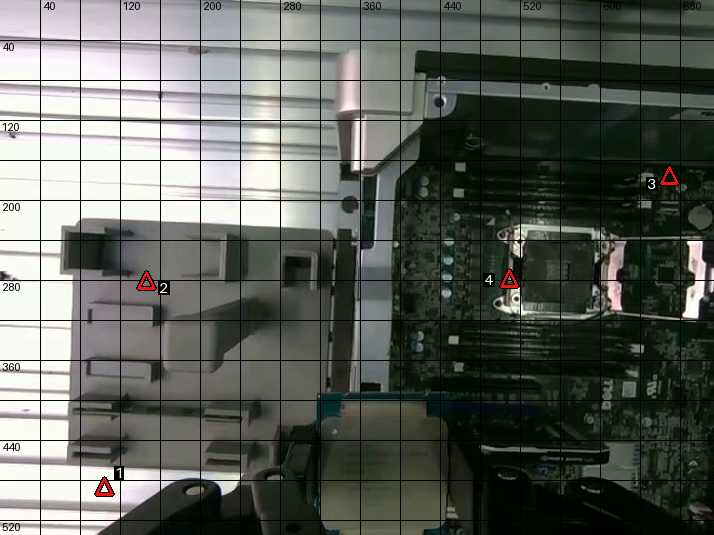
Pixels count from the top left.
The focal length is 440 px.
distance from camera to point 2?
36.9 centimeters
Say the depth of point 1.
38.2 centimeters
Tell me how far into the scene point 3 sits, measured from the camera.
36.0 centimeters
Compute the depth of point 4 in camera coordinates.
35.8 centimeters
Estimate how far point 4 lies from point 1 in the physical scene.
39.1 centimeters
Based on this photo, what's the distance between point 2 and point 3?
44.4 centimeters
